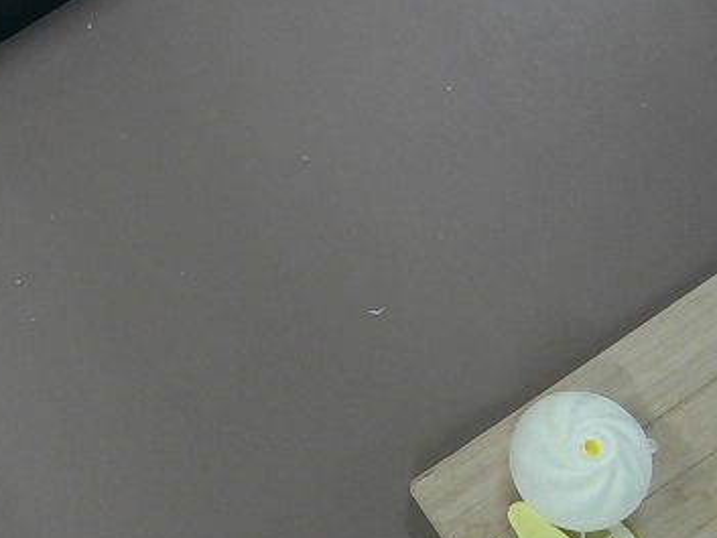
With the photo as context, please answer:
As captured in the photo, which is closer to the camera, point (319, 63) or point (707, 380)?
point (707, 380)

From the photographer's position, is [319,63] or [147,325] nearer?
[147,325]

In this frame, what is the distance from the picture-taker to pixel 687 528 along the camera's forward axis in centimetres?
42.0

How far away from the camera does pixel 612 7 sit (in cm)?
52.8

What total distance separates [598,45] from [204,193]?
227mm

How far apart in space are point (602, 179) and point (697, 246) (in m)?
0.057

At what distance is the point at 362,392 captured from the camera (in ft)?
1.522

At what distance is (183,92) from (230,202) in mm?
74

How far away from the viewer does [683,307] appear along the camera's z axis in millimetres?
455

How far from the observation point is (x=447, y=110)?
0.513 metres

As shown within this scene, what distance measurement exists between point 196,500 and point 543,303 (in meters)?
0.195

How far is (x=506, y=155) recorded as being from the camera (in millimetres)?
502

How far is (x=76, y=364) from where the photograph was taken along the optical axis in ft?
1.565

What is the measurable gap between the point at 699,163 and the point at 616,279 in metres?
0.077

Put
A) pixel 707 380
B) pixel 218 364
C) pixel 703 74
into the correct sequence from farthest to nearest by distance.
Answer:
pixel 703 74 → pixel 218 364 → pixel 707 380

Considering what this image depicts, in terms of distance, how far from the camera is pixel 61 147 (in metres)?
0.520

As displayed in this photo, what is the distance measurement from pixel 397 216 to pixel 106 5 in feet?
0.718

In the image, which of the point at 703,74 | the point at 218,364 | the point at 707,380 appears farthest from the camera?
the point at 703,74

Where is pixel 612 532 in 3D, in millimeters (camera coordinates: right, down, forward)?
(109, 114, 416)

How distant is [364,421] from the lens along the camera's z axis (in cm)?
45.9

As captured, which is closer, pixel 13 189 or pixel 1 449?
pixel 1 449

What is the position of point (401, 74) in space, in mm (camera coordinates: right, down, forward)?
(23, -107, 522)

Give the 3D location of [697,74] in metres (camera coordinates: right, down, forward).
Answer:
(0.178, -0.103, 0.511)
